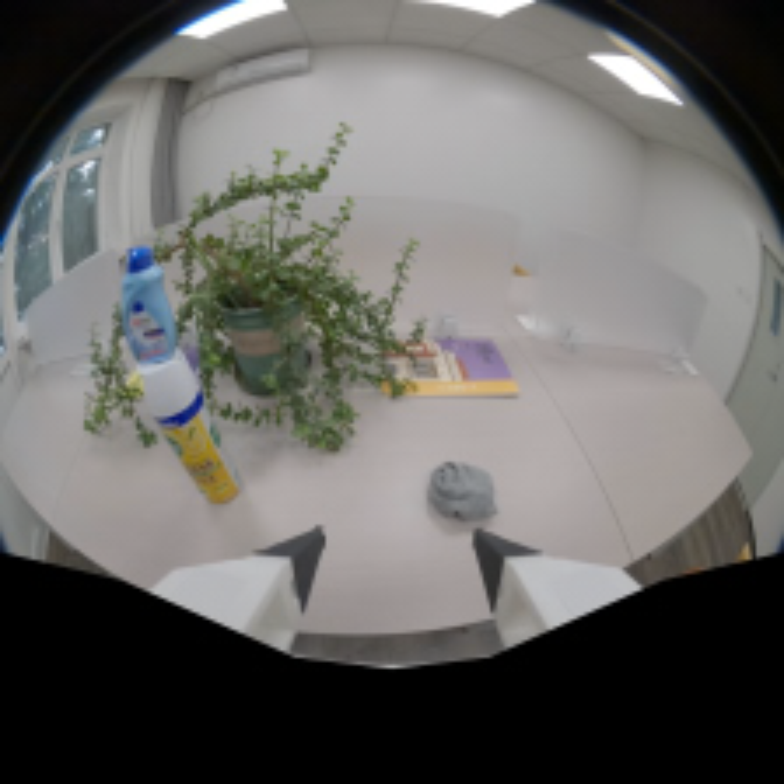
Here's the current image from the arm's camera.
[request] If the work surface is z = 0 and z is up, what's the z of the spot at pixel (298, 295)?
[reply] Measured up from the work surface, the spot at pixel (298, 295) is at 0.173 m.
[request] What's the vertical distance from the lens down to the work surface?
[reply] The camera is 0.345 m above the work surface.
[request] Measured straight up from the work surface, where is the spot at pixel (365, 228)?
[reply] The spot at pixel (365, 228) is 0.248 m above the work surface.
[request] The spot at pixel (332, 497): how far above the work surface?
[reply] The spot at pixel (332, 497) is 0.000 m above the work surface.
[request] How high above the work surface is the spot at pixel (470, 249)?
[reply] Measured up from the work surface, the spot at pixel (470, 249) is at 0.216 m.
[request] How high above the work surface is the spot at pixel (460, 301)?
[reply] Measured up from the work surface, the spot at pixel (460, 301) is at 0.096 m.
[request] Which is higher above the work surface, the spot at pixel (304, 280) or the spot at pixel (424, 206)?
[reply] Of the spot at pixel (304, 280) and the spot at pixel (424, 206), the spot at pixel (424, 206) is higher.
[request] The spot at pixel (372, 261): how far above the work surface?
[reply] Measured up from the work surface, the spot at pixel (372, 261) is at 0.179 m.
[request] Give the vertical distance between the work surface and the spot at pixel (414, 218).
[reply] The spot at pixel (414, 218) is 0.270 m above the work surface.
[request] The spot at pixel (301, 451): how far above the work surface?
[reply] Measured up from the work surface, the spot at pixel (301, 451) is at 0.000 m.
